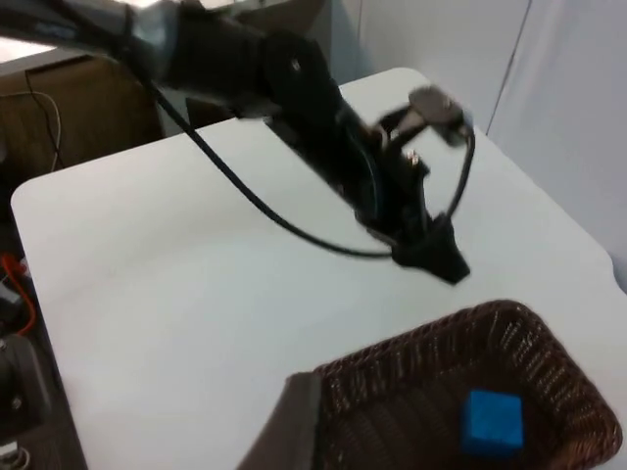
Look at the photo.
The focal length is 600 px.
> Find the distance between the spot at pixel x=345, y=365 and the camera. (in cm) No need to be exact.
roughly 63 centimeters
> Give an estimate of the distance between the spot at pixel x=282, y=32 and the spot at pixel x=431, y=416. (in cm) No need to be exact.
roughly 44 centimeters
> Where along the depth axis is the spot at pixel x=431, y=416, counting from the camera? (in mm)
roughly 658 millimeters
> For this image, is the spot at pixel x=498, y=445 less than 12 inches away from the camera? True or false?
false
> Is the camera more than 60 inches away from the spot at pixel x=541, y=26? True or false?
false
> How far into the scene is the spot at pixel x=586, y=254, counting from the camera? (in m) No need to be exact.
roughly 0.82 meters
